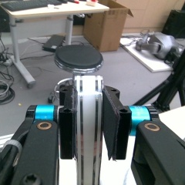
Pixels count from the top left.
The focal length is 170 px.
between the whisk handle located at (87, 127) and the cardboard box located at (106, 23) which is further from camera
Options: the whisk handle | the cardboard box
the cardboard box
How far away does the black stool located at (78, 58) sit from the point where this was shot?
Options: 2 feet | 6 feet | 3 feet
3 feet
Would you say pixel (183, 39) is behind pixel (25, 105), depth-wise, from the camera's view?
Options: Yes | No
Yes
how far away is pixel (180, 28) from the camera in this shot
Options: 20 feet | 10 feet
10 feet
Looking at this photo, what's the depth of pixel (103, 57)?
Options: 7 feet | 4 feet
7 feet
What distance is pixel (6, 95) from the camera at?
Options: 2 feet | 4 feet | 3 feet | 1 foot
4 feet
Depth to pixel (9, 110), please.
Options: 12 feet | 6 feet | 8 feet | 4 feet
4 feet
